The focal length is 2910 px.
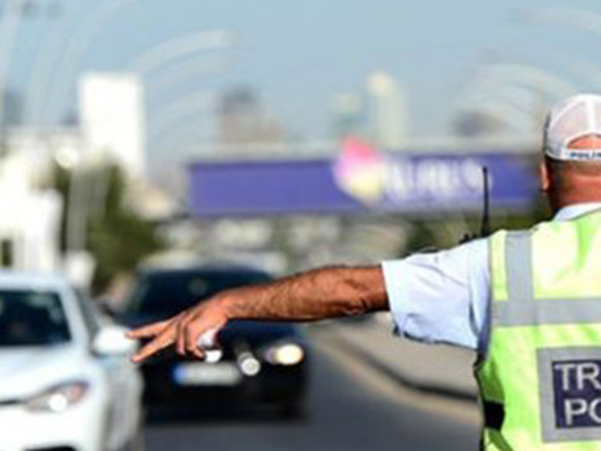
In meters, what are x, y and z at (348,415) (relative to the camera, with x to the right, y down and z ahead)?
(0.48, 1.90, 29.08)

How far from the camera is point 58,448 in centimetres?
1601

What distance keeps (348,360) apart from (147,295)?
19.3 meters

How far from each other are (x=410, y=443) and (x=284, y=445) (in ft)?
3.57

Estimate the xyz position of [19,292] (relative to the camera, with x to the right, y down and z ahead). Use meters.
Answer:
(-1.69, 0.40, 17.43)

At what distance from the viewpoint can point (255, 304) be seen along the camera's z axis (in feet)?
18.2

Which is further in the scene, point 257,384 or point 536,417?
point 257,384

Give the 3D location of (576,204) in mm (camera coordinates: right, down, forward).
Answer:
(529, -40, 5574)

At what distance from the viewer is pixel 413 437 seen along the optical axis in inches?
961

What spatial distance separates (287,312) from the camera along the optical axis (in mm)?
5503

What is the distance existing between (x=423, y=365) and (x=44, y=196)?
39.4m

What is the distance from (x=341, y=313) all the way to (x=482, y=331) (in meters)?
0.27

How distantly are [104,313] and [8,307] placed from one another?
3427 mm

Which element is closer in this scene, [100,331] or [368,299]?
[368,299]

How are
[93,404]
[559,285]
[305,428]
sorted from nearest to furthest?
[559,285] → [93,404] → [305,428]

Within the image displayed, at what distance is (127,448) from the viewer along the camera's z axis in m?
17.4

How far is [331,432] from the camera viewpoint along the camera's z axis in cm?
2583

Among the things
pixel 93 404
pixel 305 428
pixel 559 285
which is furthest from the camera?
pixel 305 428

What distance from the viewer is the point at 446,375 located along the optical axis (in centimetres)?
3474

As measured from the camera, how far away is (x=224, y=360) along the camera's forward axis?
26674mm

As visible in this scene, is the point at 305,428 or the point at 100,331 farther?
the point at 305,428

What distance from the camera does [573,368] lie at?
17.6 feet

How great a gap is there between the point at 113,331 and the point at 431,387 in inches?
652
